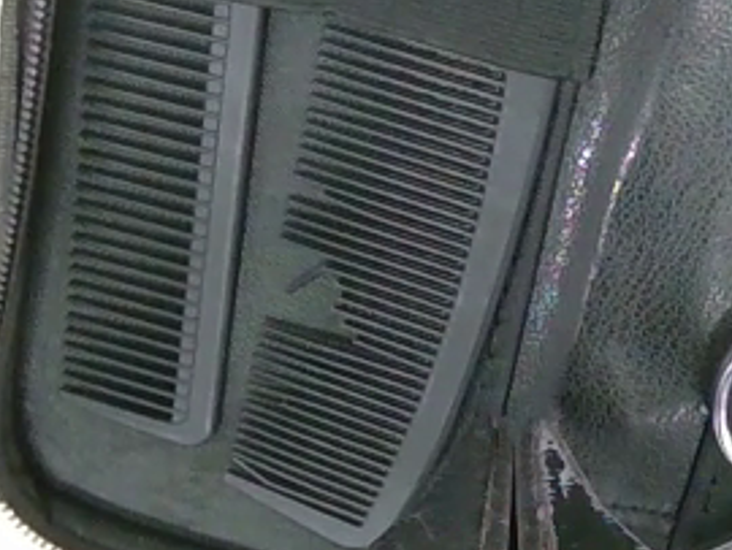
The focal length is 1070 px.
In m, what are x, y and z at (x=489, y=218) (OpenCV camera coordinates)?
(0.019, -0.008, 0.159)

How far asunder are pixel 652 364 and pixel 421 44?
5.9cm

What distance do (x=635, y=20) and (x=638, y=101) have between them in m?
0.011

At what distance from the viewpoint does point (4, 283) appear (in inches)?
6.96

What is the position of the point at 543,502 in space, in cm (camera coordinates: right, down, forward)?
(1.8, 2.3, 10.6)

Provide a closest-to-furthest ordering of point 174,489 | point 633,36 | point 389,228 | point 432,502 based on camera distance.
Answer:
1. point 432,502
2. point 633,36
3. point 389,228
4. point 174,489

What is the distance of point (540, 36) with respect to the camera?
14.7cm

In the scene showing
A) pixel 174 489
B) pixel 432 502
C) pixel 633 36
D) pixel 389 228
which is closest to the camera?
pixel 432 502

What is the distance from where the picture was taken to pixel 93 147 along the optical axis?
0.576 ft

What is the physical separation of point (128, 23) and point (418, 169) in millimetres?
48

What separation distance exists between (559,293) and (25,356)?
0.298ft

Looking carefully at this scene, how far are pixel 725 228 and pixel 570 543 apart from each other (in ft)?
0.234

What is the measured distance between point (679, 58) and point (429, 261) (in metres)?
0.048

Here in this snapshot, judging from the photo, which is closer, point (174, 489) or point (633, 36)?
point (633, 36)

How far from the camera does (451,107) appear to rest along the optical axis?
15.7 cm

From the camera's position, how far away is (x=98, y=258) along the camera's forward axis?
0.590 feet

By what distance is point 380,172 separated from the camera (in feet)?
0.537

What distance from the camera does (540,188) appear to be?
0.514ft

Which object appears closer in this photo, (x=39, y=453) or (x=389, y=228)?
(x=389, y=228)

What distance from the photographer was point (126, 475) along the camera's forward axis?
19.0 centimetres

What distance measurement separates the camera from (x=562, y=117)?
0.152 meters

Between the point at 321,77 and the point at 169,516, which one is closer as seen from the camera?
the point at 321,77

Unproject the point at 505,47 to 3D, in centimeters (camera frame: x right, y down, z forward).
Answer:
(2.0, -3.2, 15.0)
